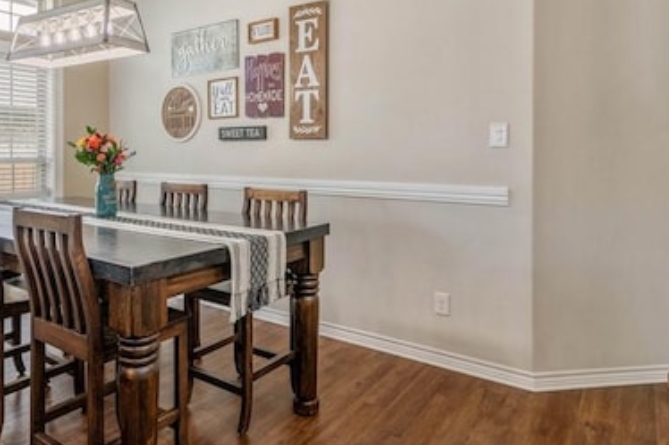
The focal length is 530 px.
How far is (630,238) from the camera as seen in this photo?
3055 millimetres

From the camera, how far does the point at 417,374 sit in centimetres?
314

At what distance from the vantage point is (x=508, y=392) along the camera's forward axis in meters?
2.97

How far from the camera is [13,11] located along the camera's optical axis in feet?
12.7

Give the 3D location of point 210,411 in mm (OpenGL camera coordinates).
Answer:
(-603, -888, -2573)

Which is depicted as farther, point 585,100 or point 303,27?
point 303,27

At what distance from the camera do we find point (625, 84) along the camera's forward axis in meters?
2.94

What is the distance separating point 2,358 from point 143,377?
2.65 ft

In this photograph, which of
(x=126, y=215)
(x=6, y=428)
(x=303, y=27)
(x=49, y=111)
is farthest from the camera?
(x=49, y=111)

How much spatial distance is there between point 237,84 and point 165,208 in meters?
1.21

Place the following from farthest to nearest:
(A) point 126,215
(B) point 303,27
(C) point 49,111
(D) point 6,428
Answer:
(C) point 49,111 > (B) point 303,27 > (A) point 126,215 > (D) point 6,428

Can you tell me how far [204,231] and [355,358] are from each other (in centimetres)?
142

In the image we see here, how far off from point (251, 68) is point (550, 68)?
1.96 metres

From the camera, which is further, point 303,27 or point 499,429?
point 303,27

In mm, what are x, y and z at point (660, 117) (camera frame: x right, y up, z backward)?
(1696, 576, -2997)

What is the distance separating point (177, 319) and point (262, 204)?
3.43ft

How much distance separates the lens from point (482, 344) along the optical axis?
10.3 feet

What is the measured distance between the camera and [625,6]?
9.47ft

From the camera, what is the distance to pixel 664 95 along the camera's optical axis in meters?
2.99

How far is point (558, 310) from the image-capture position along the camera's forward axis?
3.03 m

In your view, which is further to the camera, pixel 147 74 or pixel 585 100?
pixel 147 74

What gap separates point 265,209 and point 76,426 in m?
1.36

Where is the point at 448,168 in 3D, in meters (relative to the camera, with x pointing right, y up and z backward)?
(0.63, 0.32, -3.12)
